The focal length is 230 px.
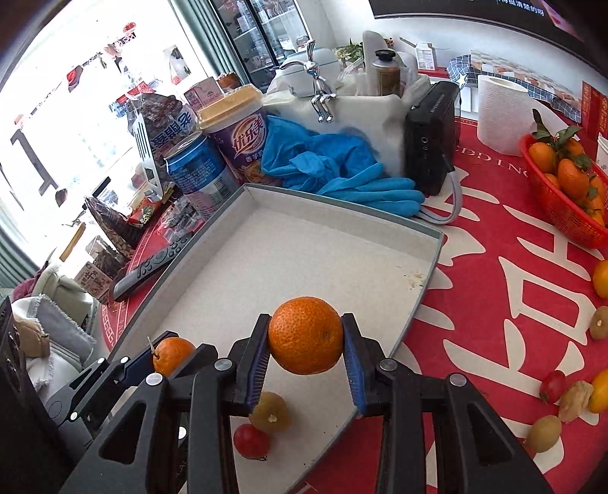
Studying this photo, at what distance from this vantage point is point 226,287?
210mm

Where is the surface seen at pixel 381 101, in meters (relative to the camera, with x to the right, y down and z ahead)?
(0.063, -0.131, 0.155)

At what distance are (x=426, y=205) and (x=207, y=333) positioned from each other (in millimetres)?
234

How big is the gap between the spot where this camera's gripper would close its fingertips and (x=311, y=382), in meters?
0.04

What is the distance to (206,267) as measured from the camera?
9.27 inches

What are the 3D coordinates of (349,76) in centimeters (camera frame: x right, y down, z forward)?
(3.9, -17.0, 16.5)

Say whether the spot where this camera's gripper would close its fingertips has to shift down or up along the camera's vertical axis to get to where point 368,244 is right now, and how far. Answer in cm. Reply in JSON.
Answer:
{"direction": "up", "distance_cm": 4.9}

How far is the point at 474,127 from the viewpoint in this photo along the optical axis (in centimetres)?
26.1

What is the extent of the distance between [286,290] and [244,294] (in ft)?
0.13

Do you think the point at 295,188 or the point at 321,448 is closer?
the point at 321,448

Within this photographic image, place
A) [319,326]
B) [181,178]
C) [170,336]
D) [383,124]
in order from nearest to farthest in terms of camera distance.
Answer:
[319,326], [170,336], [383,124], [181,178]

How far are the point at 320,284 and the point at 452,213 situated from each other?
0.401 ft

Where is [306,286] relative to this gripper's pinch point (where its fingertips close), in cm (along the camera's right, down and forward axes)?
(-0.1, -1.6, 5.4)

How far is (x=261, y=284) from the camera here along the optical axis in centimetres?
19.8

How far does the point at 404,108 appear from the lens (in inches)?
6.31

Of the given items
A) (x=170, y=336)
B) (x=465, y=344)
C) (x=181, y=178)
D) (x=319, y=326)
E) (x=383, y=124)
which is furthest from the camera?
(x=181, y=178)

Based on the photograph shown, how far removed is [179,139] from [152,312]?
32.1 centimetres

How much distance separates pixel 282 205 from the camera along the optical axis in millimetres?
232

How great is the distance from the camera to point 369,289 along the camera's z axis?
0.16 metres

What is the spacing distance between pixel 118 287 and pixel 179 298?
0.456 ft

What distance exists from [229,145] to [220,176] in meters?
0.04

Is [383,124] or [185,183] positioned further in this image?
[185,183]

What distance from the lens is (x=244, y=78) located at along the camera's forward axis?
1787mm

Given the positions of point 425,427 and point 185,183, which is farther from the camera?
point 185,183

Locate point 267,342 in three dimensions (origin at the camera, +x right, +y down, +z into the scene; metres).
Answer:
(-0.018, 0.038, 0.102)

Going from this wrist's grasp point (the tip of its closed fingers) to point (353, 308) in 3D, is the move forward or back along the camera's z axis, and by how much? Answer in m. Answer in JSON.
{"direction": "forward", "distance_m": 0.031}

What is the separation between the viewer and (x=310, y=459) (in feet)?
0.35
